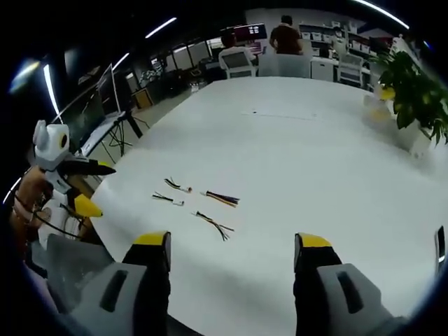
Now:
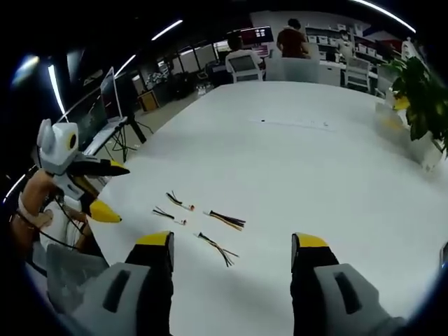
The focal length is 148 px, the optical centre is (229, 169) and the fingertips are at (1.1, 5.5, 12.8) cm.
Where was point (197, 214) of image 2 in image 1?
[194, 195]
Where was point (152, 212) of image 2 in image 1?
[151, 197]
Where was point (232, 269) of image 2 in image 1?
[228, 242]
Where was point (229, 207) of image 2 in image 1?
[226, 188]
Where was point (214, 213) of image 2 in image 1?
[211, 193]
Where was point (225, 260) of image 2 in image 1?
[221, 234]
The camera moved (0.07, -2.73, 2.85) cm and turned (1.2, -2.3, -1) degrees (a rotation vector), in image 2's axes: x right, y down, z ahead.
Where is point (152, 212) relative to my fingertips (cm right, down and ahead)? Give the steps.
Same point in image 1: (151, 197)
Lens distortion: too large to triangulate
Estimated depth ≈ 30.0 cm
Right of the camera ≈ -17.9 cm
Down from the camera ≈ 10.0 cm
Offset = (right, down, depth) - fingertips = (-17.9, 10.0, 30.0) - (1.1, 5.5, 12.8) = (-19.0, 4.5, 17.2) cm
Would the fingertips close on that exact spot? no
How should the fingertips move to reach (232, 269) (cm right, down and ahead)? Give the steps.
Same point in image 1: (228, 242)
Lens distortion: too large to triangulate
Estimated depth ≈ 18.7 cm
Right of the camera ≈ 0.4 cm
Down from the camera ≈ 15.1 cm
Offset = (right, down, depth) - fingertips = (0.4, 15.1, 18.7) - (1.1, 5.5, 12.8) = (-0.7, 9.6, 5.9) cm
Would the fingertips close on that exact spot? no
